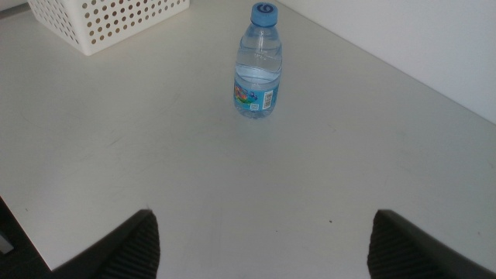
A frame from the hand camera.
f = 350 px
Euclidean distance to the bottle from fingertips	353 millimetres
